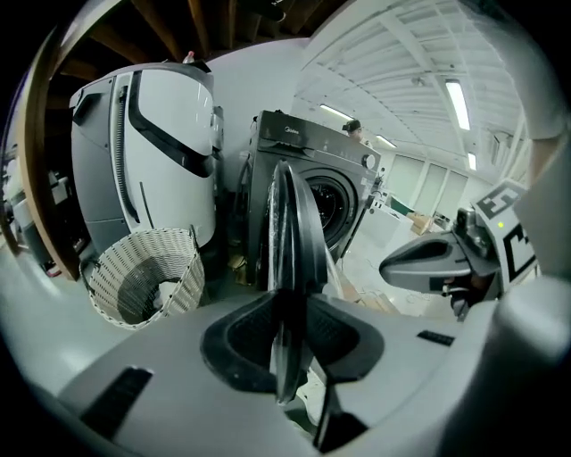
Question: What's the length of the vector from the spot at x=180, y=216 to the spot at x=386, y=241? Measure in feet. Leave out the unit.
Answer: 9.3

Question: Work out whether the spot at x=386, y=241 or the spot at x=184, y=199 is the more distant one.
Answer: spot at x=386, y=241

Question: Depth reading at the spot at x=386, y=243? Measure in feet. Leave out the unit.
Answer: 7.1

